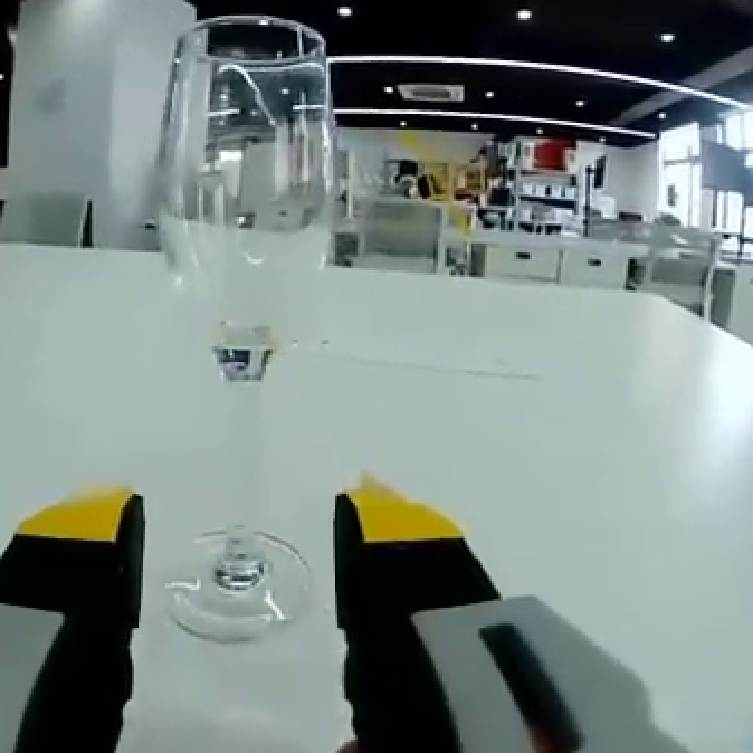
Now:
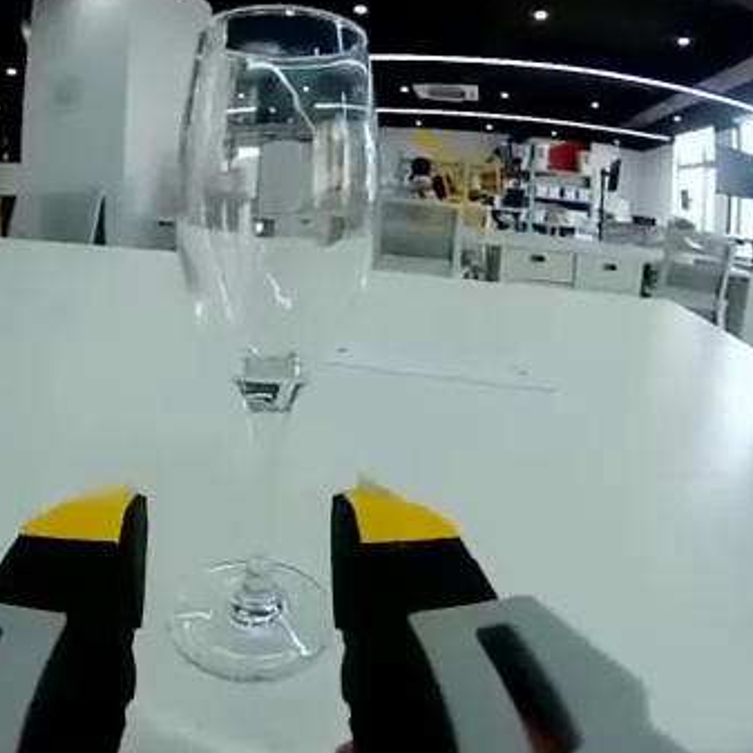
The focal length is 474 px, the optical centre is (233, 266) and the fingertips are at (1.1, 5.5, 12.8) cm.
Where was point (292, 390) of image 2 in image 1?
[262, 356]
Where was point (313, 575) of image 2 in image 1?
[296, 546]
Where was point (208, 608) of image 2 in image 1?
[196, 579]
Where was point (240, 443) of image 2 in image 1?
[221, 418]
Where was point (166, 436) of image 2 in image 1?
[154, 424]
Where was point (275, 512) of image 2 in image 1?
[258, 484]
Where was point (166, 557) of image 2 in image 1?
[157, 539]
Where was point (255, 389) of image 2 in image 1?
[229, 358]
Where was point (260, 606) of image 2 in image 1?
[242, 571]
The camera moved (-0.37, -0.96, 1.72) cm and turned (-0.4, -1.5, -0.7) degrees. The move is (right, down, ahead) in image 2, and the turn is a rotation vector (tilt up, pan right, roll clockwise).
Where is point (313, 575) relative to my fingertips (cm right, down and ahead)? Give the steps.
In image 1: (296, 546)
Lens distortion: too large to triangulate
Depth ≈ 19.8 cm
Right of the camera ≈ 4.0 cm
Down from the camera ≈ 15.5 cm
From the fingertips = (right, down, depth) - fingertips = (4.0, 15.5, 19.8) - (1.1, 5.5, 12.8) = (2.9, 10.0, 7.0) cm
If I closed now, would that point be between the fingertips? no
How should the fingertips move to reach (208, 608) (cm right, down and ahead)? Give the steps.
In image 1: (196, 579)
Lens distortion: too large to triangulate
Depth ≈ 17.6 cm
Right of the camera ≈ -1.1 cm
Down from the camera ≈ 15.8 cm
From the fingertips = (right, down, depth) - fingertips = (-1.1, 15.8, 17.6) - (1.1, 5.5, 12.8) = (-2.2, 10.3, 4.8) cm
If I closed now, would that point be between the fingertips? no
